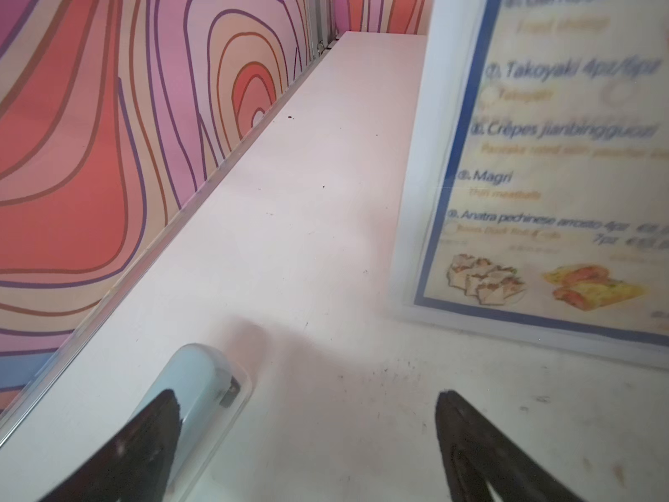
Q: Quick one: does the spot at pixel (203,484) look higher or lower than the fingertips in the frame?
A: In the frame, the spot at pixel (203,484) appears lower than the fingertips.
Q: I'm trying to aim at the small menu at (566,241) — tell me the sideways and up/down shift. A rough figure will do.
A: You point straight at the small menu at (566,241) after moving 4 inches right and 2 inches up.
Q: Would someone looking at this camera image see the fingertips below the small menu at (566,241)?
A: Yes.
